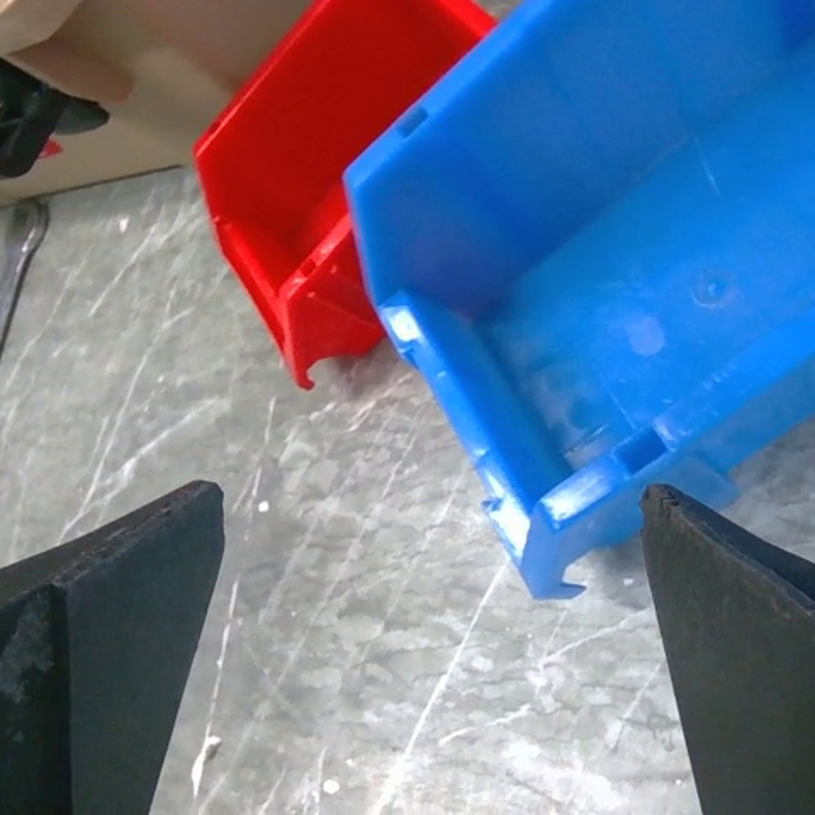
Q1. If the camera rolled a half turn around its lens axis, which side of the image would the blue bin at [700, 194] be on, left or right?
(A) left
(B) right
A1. A

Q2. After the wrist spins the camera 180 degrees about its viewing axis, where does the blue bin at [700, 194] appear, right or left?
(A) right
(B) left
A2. B

